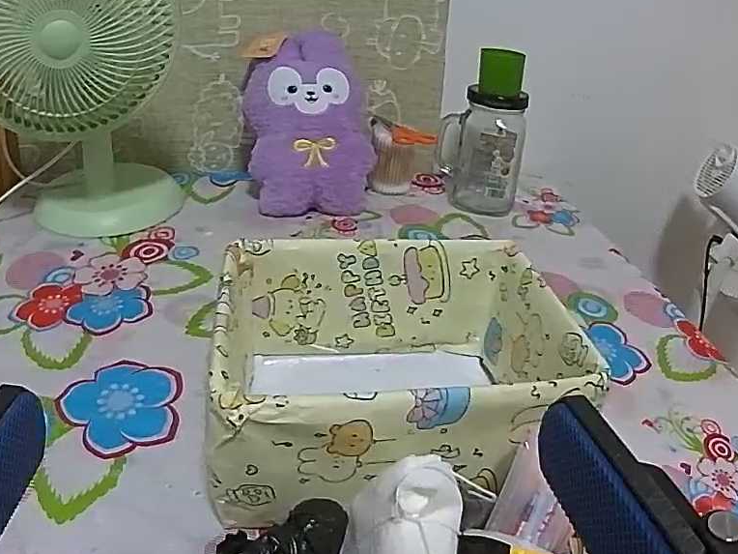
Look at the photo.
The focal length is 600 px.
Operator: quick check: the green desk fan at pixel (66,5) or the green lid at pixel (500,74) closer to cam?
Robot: The green desk fan
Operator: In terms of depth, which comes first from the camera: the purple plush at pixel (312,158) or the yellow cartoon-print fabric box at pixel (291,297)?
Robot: The yellow cartoon-print fabric box
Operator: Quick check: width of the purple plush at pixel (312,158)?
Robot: 12.3 centimeters
